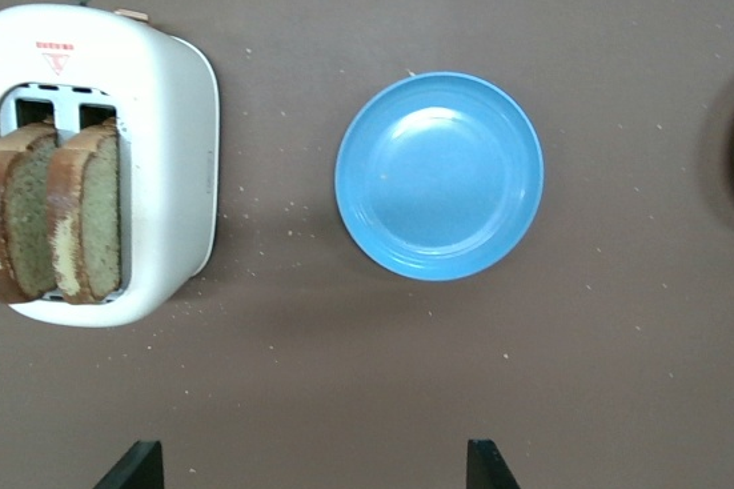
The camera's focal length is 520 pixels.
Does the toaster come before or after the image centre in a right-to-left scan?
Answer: after
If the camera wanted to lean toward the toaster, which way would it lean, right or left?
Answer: left
